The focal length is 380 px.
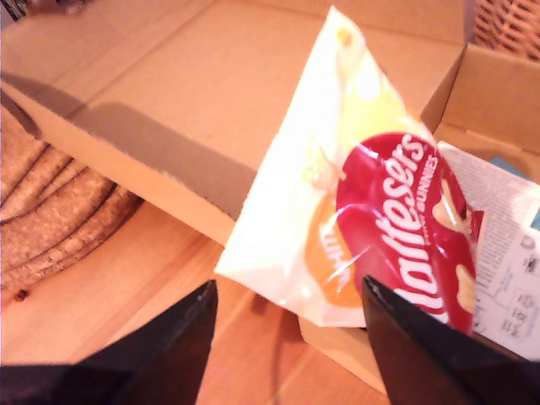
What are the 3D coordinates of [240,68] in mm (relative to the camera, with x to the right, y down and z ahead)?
(-24, -94, 261)

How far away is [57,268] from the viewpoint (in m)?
0.245

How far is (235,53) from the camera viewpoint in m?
0.272

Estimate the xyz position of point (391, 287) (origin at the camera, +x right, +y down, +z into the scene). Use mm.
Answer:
(47, 32, 154)

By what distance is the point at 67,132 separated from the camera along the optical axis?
0.603 ft

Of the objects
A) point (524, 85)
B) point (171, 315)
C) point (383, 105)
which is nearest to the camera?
point (171, 315)

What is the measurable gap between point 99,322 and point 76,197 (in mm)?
80

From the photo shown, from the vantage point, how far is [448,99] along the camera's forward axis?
0.270 m

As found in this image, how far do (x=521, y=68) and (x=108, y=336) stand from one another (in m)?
0.294

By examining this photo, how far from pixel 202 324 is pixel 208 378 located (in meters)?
0.116

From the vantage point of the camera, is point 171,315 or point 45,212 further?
point 45,212

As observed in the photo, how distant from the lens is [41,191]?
0.242 metres

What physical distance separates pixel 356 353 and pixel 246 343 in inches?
2.83

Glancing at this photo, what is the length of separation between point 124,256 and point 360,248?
0.563 ft

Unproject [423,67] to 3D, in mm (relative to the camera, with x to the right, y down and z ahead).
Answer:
(90, -86, 235)

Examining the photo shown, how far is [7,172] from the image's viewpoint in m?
0.240

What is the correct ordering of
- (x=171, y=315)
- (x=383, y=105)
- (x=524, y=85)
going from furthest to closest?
(x=524, y=85), (x=383, y=105), (x=171, y=315)

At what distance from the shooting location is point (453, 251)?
182 mm

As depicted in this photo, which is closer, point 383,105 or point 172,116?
point 383,105

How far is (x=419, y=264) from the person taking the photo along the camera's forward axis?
167mm

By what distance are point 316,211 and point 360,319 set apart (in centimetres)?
4.3

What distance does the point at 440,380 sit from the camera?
8.0cm

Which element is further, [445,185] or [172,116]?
[172,116]
